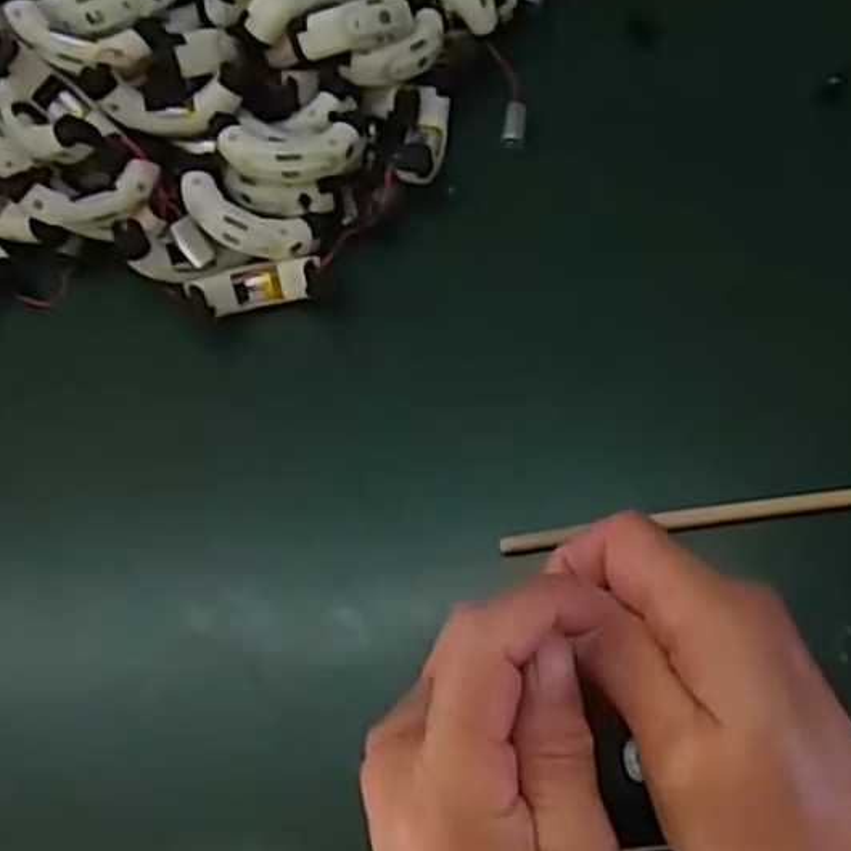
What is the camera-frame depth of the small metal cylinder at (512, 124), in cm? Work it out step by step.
Opposite edges: (518, 100), (510, 148)
True span across the view ~ 2.1 cm
Apparent span = sqrt((518 - 510)**2 + (148 - 100)**2) = 49 px
Focal length ~ 980 px
Distance = focal length * true span / apparent span = 980 * 2.1 / 49 = 42.0 cm
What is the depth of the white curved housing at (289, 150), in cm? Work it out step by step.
Opposite edges: (217, 150), (364, 150)
True span across the view ~ 5.7 cm
Apparent span = 364 - 217 = 147 px
Distance = focal length * true span / apparent span = 980 * 5.7 / 147 = 38.0 cm
